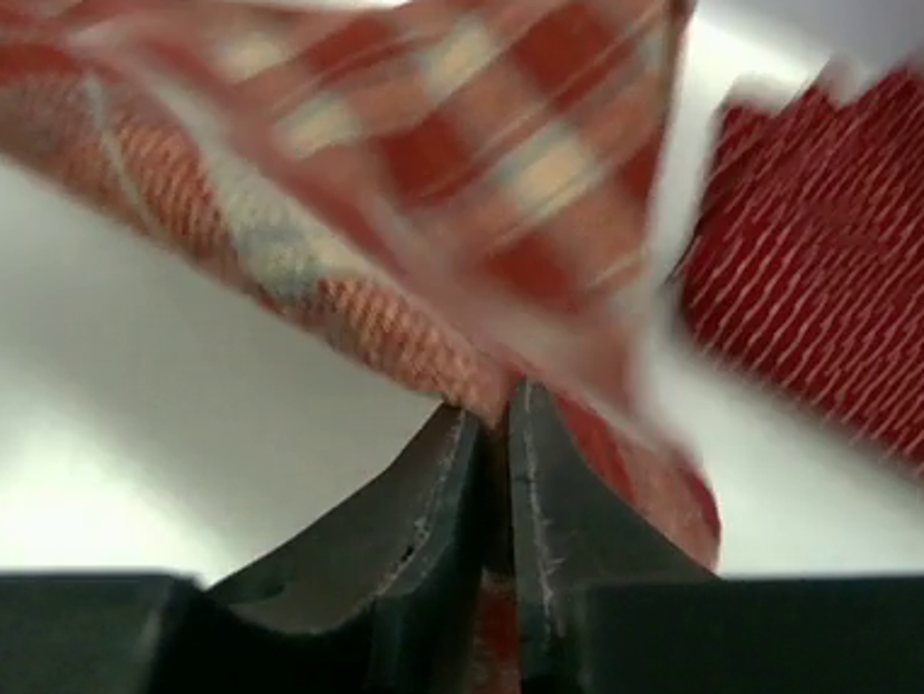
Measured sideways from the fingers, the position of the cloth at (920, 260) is 20.8 cm right.
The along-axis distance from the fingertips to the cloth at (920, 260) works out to 24.6 cm.
